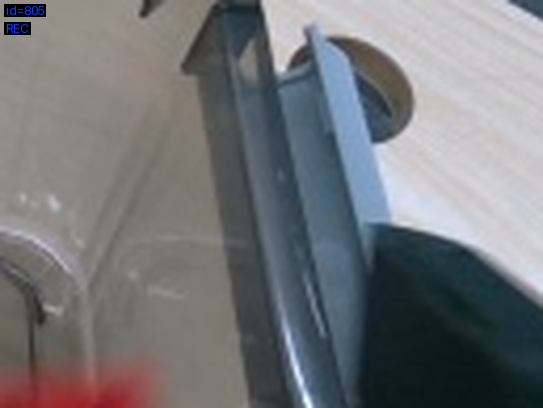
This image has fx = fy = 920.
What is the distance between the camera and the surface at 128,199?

Approx. 24.0cm

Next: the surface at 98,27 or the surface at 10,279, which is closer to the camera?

The surface at 98,27

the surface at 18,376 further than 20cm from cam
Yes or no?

Yes

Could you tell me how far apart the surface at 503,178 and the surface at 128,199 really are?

Approx. 17.4cm

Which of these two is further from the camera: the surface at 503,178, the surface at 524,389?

The surface at 503,178

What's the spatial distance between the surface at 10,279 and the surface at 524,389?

Approx. 22.7cm

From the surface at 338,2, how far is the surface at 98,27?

Approx. 18.7cm

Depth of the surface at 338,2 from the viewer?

Approx. 38.5cm

